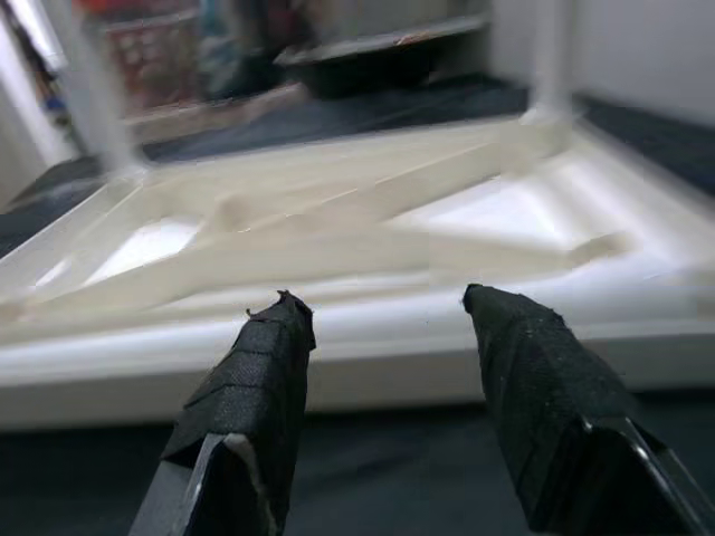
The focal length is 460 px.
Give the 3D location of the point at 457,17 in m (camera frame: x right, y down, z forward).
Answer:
(0.177, -0.467, 0.842)

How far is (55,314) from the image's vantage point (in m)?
0.25

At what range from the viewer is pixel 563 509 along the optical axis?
66 millimetres

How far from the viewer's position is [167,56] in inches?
40.06

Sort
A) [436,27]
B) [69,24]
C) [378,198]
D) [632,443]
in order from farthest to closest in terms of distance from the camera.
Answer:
[436,27] > [69,24] > [378,198] > [632,443]

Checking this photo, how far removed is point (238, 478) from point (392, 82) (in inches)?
35.41

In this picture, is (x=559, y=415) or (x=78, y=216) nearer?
(x=559, y=415)

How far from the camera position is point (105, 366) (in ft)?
0.65

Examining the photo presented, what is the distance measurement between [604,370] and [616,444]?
0.040 feet

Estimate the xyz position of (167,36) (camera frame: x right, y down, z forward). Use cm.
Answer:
(-43.1, -51.3, 100.0)

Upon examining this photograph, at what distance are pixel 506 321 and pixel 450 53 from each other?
933mm

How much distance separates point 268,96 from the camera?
3.565ft

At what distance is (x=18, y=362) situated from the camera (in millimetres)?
208

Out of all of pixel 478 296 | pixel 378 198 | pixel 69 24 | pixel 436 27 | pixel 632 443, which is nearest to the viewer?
pixel 632 443

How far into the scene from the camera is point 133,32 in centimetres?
98.4

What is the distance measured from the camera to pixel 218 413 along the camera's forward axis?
0.06 meters

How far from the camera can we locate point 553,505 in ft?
0.22

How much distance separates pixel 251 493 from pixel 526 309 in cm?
5.5

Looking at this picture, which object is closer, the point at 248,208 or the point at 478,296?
the point at 478,296

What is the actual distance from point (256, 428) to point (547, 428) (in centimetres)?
4.2

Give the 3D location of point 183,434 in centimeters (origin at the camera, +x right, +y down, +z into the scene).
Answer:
(-2.5, 2.3, 6.2)

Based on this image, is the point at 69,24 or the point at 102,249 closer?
the point at 102,249
